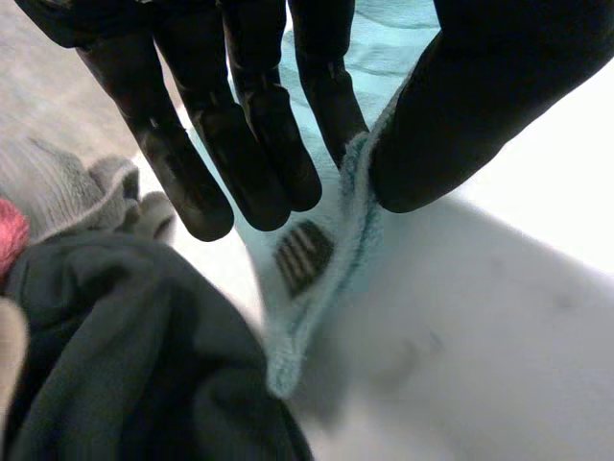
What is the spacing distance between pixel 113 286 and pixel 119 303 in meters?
0.015

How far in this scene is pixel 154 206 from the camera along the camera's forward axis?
325 millimetres

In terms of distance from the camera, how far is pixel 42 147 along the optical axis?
0.254 m

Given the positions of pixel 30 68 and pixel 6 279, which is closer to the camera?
pixel 6 279

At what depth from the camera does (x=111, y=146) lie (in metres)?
0.578

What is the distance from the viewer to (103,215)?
0.231m

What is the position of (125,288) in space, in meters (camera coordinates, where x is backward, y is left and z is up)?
(-0.110, 0.054, -0.016)

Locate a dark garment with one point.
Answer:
(125, 355)

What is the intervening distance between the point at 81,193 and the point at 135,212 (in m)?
0.060

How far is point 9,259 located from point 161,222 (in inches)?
6.90

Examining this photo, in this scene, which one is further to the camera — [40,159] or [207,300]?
[40,159]

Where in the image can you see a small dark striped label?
[303, 256]

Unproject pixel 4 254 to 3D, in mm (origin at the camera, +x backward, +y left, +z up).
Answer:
(-145, 118, -8)

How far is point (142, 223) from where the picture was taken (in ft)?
1.006

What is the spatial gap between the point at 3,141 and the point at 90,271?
0.625ft

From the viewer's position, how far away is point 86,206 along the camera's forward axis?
237 millimetres

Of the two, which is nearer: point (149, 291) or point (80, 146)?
point (149, 291)

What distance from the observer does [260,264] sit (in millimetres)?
212

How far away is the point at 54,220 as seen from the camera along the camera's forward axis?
0.701ft
